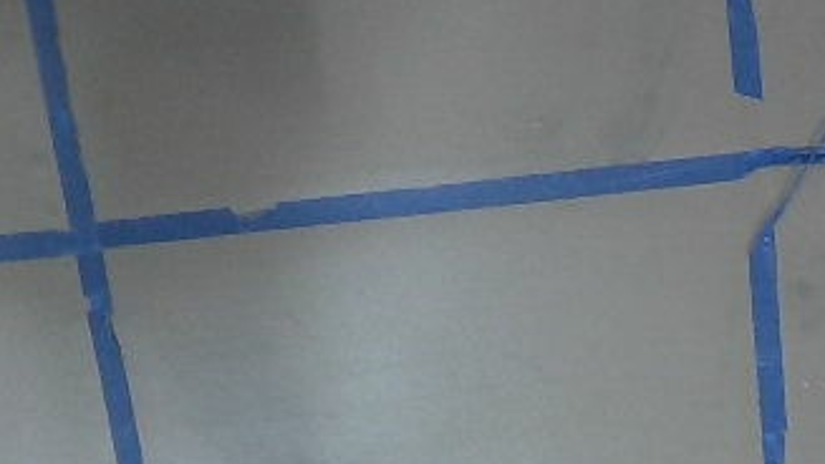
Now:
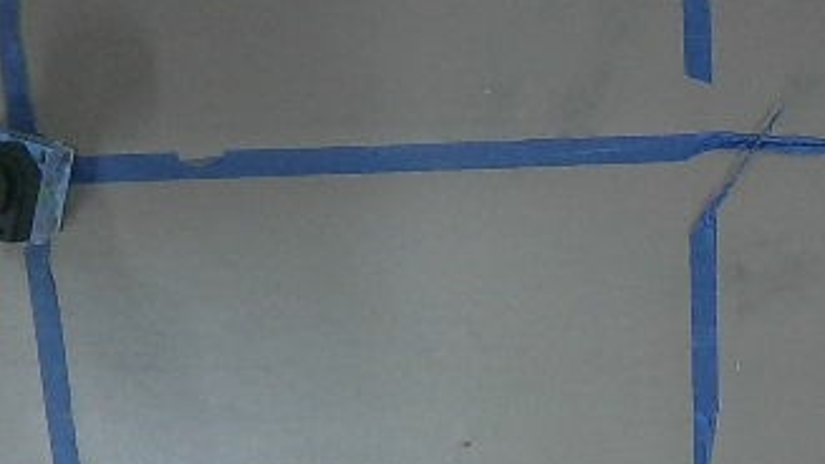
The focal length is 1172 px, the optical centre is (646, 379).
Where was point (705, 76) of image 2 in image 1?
[755, 93]
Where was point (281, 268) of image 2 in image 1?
[339, 315]
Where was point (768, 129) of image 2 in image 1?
[823, 142]
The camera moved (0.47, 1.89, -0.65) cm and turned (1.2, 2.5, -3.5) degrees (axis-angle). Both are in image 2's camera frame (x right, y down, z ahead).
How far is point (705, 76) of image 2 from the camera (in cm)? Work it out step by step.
In image 1: (755, 93)
Lens distortion: small
With the camera's turn undone = (755, 93) rotated by (-1.2, -2.5, 3.5) degrees = (720, 125)
Disparity in y = 125 - 76 = 49 px
Pixels from centre = 125 - 379 = -254 px
Depth = (focal length * move down - pixels from centre * move ahead) / disparity = (1172 * 1.89 - (-254) * (-0.65)) / 49 = (2215.08 - 165.1) / 49 = 2049.98 / 49 = 41.8 cm
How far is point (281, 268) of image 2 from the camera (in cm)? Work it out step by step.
In image 1: (339, 315)
Lens distortion: small
With the camera's turn undone = (339, 315) rotated by (-1.2, -2.5, 3.5) degrees = (288, 319)
Disparity in y = 319 - 268 = 51 px
Pixels from centre = 319 - 379 = -60 px
Depth = (focal length * move down - pixels from centre * move ahead) / disparity = (1172 * 1.89 - (-60) * (-0.65)) / 51 = (2215.08 - 39) / 51 = 2176.08 / 51 = 42.7 cm
